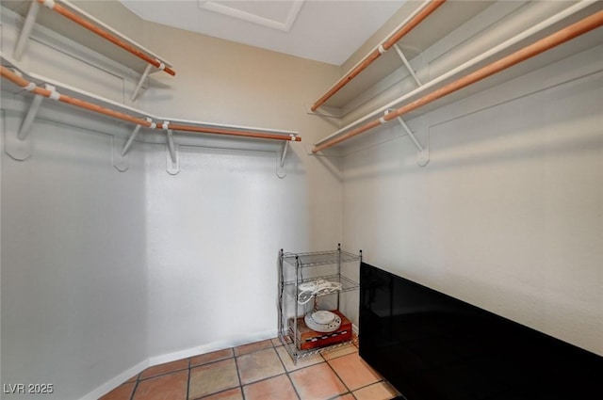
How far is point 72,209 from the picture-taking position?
4.21 ft

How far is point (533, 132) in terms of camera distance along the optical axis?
94cm

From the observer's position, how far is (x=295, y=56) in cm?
207

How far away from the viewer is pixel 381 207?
178 cm

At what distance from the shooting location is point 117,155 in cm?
149

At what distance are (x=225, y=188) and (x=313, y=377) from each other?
4.94 ft

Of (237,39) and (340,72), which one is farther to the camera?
(340,72)

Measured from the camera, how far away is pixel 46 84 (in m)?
1.00

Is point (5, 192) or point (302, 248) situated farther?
point (302, 248)

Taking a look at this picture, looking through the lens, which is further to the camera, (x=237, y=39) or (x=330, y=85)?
(x=330, y=85)

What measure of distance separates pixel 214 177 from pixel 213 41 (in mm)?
1081

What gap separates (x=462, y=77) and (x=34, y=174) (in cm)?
208

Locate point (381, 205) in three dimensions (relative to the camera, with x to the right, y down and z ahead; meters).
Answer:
(0.62, 0.04, 1.78)

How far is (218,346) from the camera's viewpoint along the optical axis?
72.5 inches

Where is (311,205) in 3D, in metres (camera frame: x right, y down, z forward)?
(0.09, 0.05, 2.15)

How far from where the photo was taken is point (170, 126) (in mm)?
1524

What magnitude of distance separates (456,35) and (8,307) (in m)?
2.58

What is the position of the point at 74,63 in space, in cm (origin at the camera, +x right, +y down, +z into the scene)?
(-129, -78, 130)

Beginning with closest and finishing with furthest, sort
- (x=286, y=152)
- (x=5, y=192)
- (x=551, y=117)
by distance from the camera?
(x=551, y=117) < (x=5, y=192) < (x=286, y=152)

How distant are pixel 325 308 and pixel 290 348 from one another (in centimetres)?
51

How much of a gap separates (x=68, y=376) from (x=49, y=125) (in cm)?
136

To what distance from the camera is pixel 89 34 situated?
1.24 metres

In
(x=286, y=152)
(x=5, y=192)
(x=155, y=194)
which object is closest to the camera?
(x=5, y=192)
